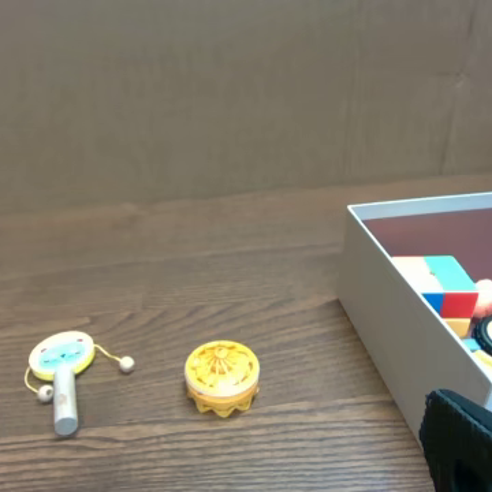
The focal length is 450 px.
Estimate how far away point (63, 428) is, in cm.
28.2
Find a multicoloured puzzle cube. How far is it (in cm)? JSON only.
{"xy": [436, 278], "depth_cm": 33.1}
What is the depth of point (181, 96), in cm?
55.4
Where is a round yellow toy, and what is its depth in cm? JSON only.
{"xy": [222, 369], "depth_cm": 30.5}
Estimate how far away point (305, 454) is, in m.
0.268
